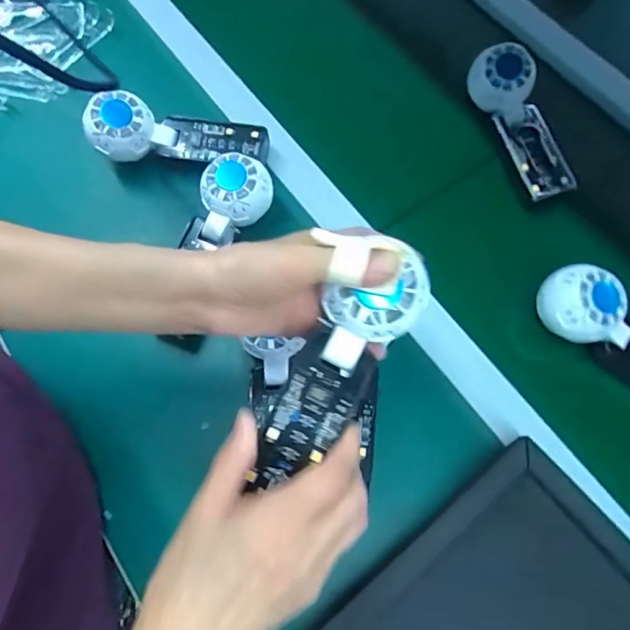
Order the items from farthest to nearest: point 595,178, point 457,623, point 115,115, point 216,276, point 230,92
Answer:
point 595,178
point 230,92
point 115,115
point 457,623
point 216,276

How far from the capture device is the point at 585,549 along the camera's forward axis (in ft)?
1.095

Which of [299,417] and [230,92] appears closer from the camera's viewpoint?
[299,417]

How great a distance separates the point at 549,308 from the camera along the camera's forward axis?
1.261ft

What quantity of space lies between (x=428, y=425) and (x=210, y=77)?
43.1 cm

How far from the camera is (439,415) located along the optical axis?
39.5 cm

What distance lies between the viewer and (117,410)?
0.399 m

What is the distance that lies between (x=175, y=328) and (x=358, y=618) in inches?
9.44

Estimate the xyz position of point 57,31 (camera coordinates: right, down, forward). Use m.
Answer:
(-0.290, -0.319, 0.521)

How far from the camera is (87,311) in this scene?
0.875ft

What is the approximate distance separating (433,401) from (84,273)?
28.7 cm

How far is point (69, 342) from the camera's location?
1.281ft

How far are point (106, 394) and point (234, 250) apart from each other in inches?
8.85

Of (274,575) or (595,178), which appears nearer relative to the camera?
(274,575)

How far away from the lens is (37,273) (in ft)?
0.858

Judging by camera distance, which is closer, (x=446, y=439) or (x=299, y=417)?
(x=299, y=417)

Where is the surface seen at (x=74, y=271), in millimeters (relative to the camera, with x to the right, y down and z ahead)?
(-136, -24, 261)

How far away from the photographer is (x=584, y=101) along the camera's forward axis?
50.0 centimetres

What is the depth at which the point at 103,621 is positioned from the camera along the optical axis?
13.19 inches

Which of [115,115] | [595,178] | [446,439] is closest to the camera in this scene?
[446,439]

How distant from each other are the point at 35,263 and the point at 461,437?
0.335 m

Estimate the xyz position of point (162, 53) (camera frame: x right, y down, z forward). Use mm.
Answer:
(-175, -299, 529)

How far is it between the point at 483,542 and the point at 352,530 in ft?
0.523
